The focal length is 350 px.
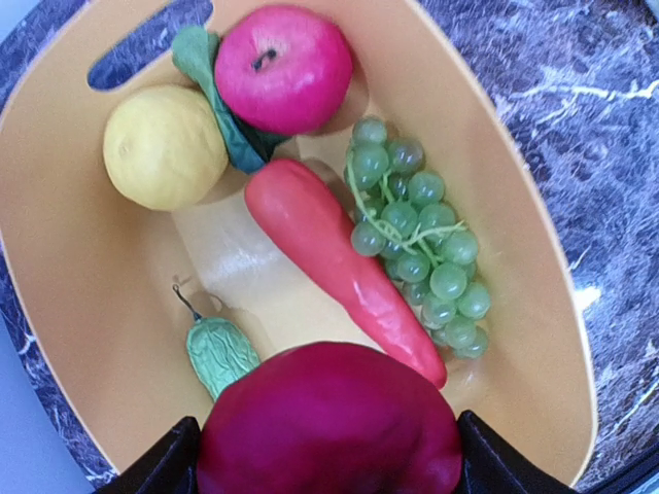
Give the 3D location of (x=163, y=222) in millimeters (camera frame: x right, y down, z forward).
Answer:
(-111, -18, 232)

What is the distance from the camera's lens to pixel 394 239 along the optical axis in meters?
0.168

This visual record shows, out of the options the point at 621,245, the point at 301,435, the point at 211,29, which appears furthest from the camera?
the point at 621,245

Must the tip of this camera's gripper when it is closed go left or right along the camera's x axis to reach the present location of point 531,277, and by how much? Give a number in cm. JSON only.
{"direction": "right", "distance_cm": 8.1}

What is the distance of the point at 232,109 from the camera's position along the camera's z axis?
17.2 cm

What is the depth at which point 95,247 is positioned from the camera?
0.185 meters

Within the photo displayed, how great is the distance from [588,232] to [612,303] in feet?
0.204

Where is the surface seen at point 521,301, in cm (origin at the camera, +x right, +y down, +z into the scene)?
(9.0, 2.3, 13.9)

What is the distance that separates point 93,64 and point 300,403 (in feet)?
0.613

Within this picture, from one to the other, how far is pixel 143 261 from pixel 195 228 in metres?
0.043

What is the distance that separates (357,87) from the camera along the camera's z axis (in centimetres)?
20.1

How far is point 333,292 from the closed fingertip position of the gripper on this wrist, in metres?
0.106

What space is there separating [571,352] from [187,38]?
0.239 metres

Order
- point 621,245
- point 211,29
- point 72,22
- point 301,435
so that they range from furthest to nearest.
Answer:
point 621,245, point 211,29, point 72,22, point 301,435

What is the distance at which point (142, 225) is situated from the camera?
0.226m

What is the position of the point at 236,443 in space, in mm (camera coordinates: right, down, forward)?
(-20, 45, 72)

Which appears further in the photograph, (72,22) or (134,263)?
(134,263)

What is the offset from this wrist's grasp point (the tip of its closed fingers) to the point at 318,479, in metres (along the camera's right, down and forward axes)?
(-0.003, -0.005, -0.028)

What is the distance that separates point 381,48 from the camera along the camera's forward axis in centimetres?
14.1

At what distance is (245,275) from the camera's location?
0.756 ft

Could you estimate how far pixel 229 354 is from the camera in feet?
0.668

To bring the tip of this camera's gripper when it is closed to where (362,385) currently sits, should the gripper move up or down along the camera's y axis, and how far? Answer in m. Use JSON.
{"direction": "up", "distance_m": 0.022}

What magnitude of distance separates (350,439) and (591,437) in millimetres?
117

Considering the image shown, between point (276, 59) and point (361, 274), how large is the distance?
11.9 cm

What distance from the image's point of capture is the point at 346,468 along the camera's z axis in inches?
2.59

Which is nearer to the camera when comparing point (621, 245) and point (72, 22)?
point (72, 22)
